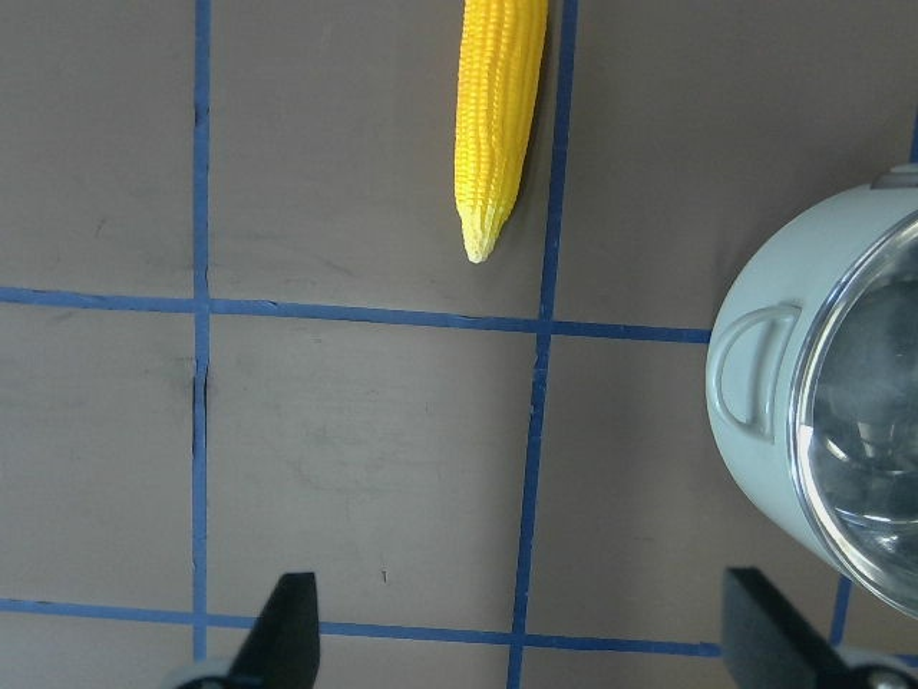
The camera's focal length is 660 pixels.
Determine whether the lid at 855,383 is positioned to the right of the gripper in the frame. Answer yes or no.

Yes.

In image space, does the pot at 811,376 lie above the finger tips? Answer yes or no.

Yes.

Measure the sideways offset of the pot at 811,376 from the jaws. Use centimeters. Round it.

Best guess: 16 cm to the right.

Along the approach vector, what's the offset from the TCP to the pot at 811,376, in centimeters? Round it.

17 cm from the fingertips.

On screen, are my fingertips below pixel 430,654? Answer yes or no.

No.

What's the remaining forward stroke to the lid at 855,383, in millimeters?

263 mm forward.

